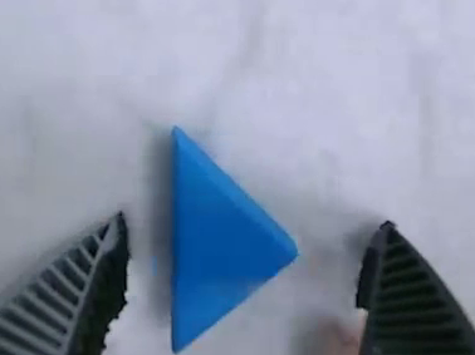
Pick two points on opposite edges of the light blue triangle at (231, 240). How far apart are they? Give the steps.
Actual span ≈ 2.4 cm
Endpoints: (171, 240), (293, 240)
Span in the image = 293 - 171 = 122 px
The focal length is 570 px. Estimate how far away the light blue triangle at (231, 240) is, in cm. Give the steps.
Distance = focal length * actual span / span in the image = 570 * 2.4 / 122 = 11.2 cm
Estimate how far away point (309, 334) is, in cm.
12.7
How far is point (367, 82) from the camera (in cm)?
11.2
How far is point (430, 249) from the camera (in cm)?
12.1
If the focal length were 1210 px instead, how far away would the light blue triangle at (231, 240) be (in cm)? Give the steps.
Distance = focal length * actual span / span in the image = 1210 * 2.4 / 122 = 23.8 cm
